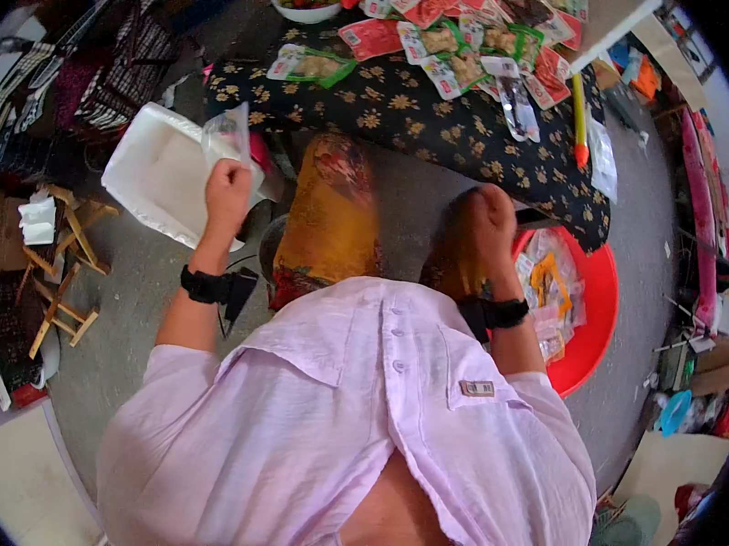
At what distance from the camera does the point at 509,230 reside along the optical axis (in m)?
0.328

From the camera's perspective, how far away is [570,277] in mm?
886

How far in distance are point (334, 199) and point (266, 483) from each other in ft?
1.164

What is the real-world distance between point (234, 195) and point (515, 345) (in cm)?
41.0

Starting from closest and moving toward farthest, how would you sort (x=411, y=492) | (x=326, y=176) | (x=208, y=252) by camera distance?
(x=411, y=492), (x=208, y=252), (x=326, y=176)

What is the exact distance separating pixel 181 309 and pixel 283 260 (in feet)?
0.559

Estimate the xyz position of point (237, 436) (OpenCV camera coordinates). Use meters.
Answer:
(-0.079, 0.105, 0.142)

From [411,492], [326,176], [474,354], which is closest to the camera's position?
[411,492]

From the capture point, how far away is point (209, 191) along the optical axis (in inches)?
11.29

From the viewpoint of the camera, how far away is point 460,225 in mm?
444

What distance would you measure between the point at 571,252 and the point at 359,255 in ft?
3.134

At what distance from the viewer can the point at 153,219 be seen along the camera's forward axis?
1.405ft

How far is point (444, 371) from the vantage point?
21.6 cm

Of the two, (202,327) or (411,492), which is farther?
(202,327)

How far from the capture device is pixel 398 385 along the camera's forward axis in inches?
7.77

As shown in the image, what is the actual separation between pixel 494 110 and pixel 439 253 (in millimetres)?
276

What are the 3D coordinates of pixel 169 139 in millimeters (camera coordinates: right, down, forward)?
(-448, -316, 475)

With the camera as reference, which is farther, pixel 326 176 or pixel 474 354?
pixel 326 176

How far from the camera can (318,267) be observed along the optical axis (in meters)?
0.401

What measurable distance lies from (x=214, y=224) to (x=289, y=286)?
157 mm

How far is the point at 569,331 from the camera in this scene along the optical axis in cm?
87.7

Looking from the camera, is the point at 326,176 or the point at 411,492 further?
the point at 326,176

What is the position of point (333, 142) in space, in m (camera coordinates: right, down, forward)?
(-0.044, -0.194, 0.381)
